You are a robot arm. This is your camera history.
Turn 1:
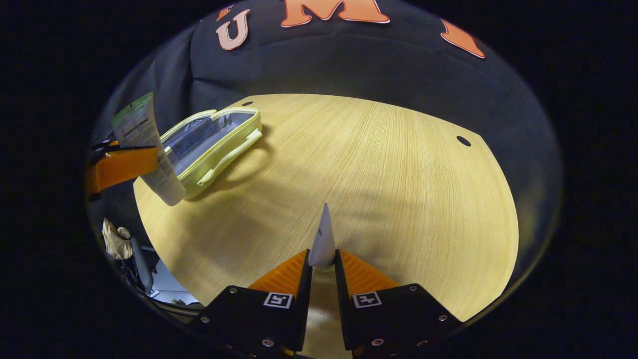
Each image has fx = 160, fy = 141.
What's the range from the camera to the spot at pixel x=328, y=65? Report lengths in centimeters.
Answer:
Roughly 39.2 centimeters
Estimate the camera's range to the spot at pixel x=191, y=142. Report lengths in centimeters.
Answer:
Roughly 31.5 centimeters
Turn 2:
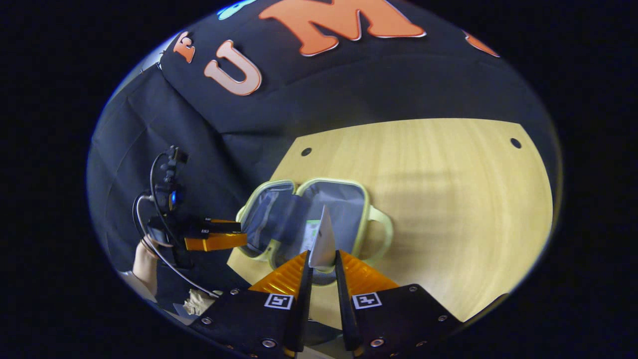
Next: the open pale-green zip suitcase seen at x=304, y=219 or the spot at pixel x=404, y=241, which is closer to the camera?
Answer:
The spot at pixel x=404, y=241
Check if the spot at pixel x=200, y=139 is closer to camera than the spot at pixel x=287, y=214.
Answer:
No
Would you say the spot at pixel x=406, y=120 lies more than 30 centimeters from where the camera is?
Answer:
Yes
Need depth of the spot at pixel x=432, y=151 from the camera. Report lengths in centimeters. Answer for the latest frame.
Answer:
Roughly 38.7 centimeters
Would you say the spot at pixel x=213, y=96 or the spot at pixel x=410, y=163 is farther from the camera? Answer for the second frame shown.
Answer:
The spot at pixel x=213, y=96
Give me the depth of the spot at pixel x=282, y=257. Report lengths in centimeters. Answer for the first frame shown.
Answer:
Roughly 17.6 centimeters
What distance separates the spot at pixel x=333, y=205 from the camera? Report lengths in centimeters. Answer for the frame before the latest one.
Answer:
Roughly 22.1 centimeters
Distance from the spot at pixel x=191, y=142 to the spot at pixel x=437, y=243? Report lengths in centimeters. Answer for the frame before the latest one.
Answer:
Roughly 58.3 centimeters
